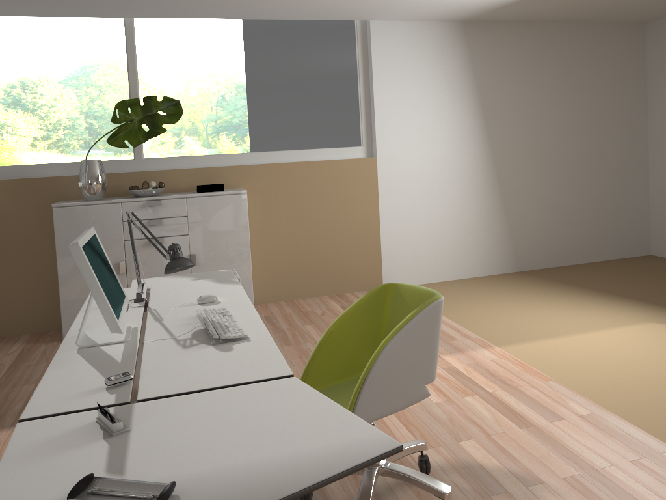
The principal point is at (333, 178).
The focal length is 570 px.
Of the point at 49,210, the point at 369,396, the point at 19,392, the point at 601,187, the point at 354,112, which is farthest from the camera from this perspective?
the point at 601,187

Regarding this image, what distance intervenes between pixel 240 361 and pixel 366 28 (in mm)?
4257

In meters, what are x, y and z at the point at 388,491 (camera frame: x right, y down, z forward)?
(0.23, 1.28, 2.34)

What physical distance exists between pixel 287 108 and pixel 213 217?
4.30 feet

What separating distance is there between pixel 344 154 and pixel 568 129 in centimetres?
253

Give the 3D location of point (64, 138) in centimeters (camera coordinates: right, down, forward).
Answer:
(-231, -34, 492)

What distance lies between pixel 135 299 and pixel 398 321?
135cm

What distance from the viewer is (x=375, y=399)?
207cm

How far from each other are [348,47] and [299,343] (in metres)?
2.89

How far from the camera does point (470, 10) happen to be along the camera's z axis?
533cm

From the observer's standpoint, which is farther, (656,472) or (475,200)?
(475,200)

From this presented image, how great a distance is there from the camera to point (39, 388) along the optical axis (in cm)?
184

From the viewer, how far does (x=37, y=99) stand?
4.85 m

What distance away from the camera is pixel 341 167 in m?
5.50

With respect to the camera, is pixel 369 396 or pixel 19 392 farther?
pixel 19 392

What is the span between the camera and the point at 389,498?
2300 millimetres

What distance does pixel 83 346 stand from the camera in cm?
222

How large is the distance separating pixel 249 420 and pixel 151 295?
64.8 inches

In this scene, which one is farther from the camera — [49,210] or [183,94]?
[183,94]

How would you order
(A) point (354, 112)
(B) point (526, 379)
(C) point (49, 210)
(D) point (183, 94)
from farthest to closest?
(A) point (354, 112)
(D) point (183, 94)
(C) point (49, 210)
(B) point (526, 379)

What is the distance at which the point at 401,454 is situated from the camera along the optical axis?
2.37 metres

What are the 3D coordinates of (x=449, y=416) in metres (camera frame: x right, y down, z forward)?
(0.60, 1.23, 2.95)

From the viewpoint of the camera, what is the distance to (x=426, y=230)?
5783 millimetres
